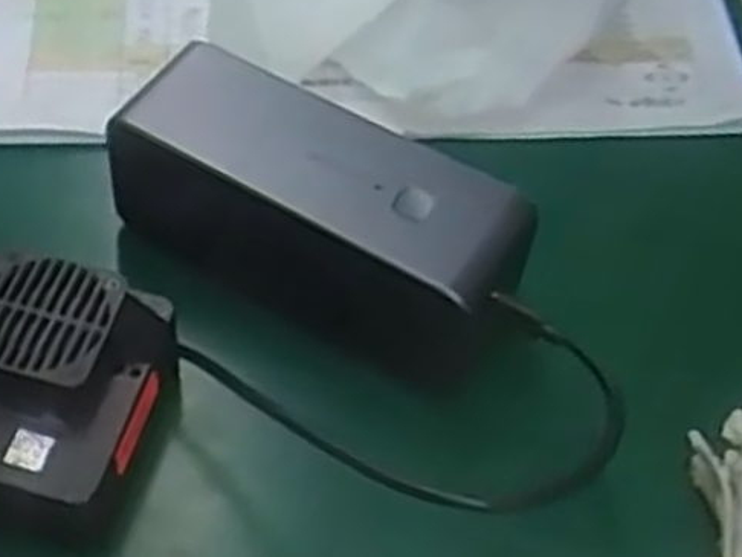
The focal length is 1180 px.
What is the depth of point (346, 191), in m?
0.347
